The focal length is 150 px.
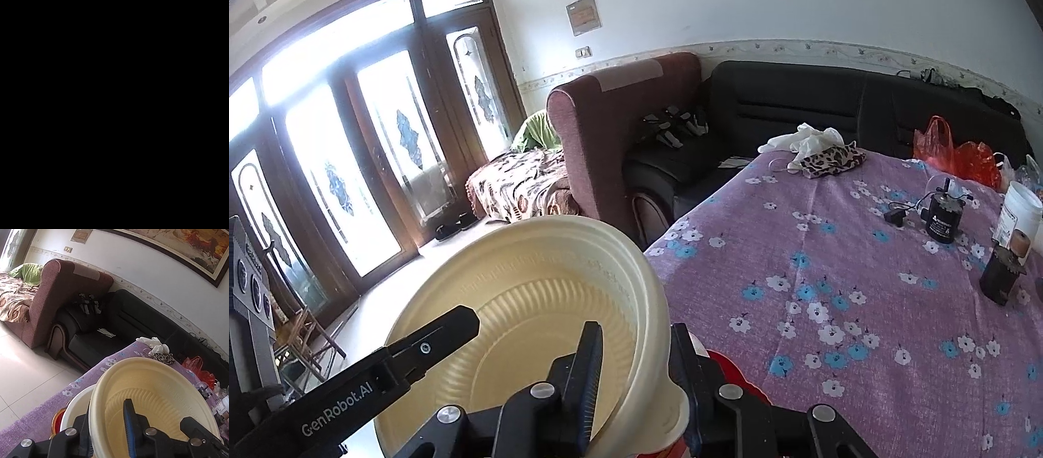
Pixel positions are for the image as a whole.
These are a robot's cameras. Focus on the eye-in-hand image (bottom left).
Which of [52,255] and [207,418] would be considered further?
[52,255]

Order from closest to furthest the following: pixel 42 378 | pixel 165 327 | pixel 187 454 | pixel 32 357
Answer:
pixel 187 454 → pixel 42 378 → pixel 32 357 → pixel 165 327

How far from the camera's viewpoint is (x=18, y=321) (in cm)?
123.2

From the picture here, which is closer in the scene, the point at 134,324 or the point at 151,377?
the point at 151,377

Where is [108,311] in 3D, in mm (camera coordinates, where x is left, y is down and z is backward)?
(67, -360, -1663)

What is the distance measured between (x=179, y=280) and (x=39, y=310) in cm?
158.5

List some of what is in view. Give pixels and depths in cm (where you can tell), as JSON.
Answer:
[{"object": "cream bowl", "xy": [159, 392], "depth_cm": 15.6}, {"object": "white bowl", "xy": [75, 409]}]

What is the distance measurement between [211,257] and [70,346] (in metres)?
1.967

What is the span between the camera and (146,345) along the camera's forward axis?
72.4 centimetres

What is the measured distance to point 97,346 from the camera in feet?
4.160

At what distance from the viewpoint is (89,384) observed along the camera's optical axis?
1.045 ft

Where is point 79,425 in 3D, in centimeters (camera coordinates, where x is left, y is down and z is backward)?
(2.3, 5.2, -8.3)

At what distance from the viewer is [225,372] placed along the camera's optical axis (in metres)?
1.366

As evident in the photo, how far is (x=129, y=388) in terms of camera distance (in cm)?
14.7

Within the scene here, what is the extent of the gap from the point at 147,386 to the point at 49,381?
3.990ft

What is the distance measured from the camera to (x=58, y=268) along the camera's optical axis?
0.982m

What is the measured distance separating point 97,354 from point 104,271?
1.307 metres

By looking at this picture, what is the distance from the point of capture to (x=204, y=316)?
157.4cm
